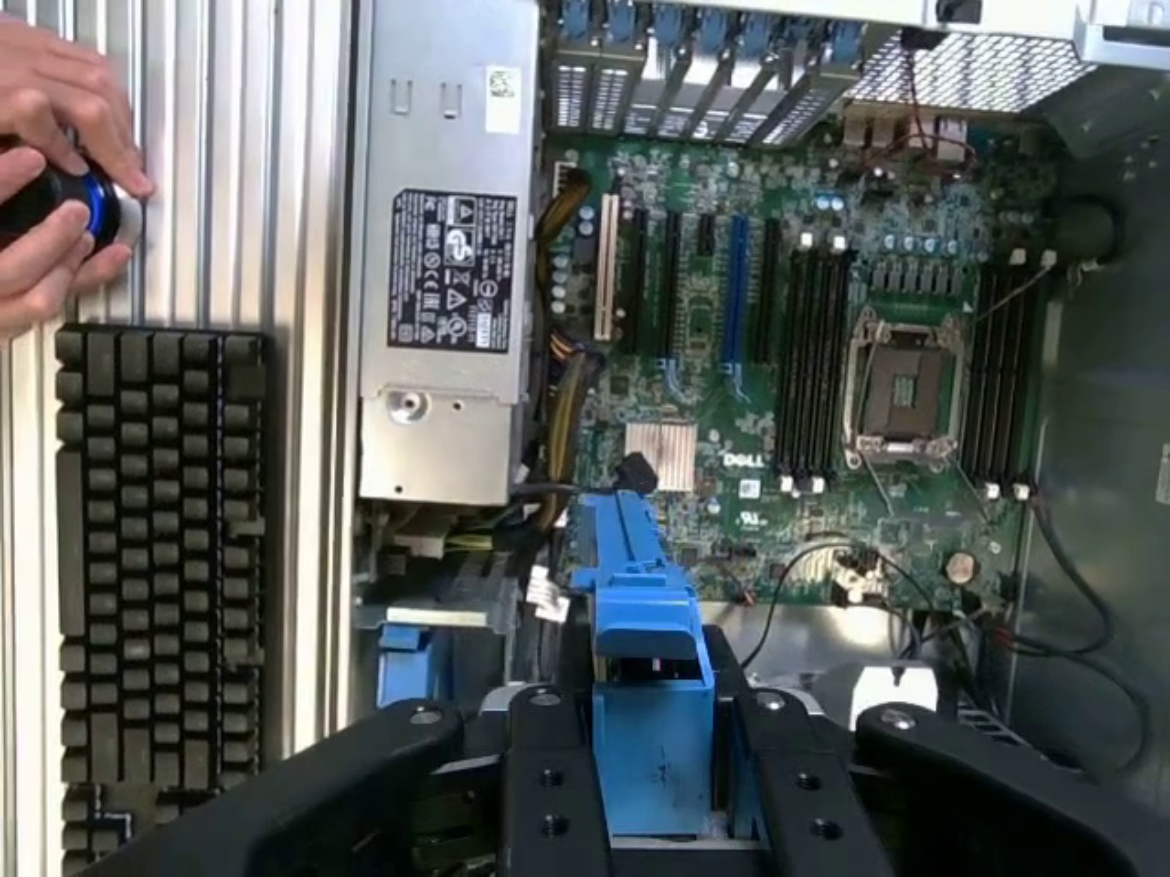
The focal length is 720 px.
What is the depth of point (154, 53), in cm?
44.4
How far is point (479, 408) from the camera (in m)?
0.305
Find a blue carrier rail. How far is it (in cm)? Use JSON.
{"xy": [640, 605], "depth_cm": 12.5}
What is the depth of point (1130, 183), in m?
0.401
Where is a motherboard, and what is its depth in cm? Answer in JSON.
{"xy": [805, 366], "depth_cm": 46.0}
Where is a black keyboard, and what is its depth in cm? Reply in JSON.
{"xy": [156, 569], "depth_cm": 44.4}
